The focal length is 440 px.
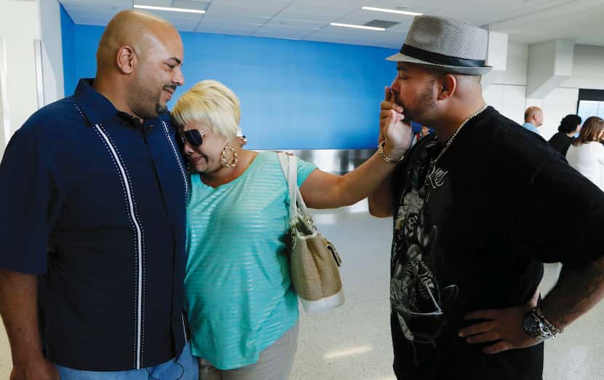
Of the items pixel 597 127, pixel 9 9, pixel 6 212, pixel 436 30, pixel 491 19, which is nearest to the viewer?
pixel 6 212

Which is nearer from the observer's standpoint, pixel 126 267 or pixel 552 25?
pixel 126 267

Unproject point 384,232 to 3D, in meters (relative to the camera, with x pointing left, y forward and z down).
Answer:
(-1.12, 5.92, 0.58)

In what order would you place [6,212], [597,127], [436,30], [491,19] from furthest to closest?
[491,19]
[597,127]
[436,30]
[6,212]

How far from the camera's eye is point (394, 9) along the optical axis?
718 cm

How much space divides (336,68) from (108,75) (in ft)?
30.7

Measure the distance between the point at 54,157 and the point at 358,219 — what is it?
5.87 m

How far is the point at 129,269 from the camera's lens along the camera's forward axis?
3.93ft

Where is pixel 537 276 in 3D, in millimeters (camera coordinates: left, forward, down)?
(-643, 1193, 236)

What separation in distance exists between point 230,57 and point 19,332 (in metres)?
8.81

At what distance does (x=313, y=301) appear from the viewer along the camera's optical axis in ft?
4.77

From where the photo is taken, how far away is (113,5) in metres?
7.16

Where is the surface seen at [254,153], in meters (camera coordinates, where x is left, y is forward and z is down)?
(0.17, 1.59, -0.13)

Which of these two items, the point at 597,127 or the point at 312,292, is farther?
the point at 597,127

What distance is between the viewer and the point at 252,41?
941 cm

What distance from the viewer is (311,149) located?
994 cm

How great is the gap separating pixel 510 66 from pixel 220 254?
10.2m

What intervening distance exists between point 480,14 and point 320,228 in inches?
186

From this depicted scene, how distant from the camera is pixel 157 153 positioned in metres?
1.31

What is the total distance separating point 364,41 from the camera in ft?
32.7

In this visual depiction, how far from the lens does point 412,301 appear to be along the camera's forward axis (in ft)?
4.26

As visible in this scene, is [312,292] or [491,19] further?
[491,19]

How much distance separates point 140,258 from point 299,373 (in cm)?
167
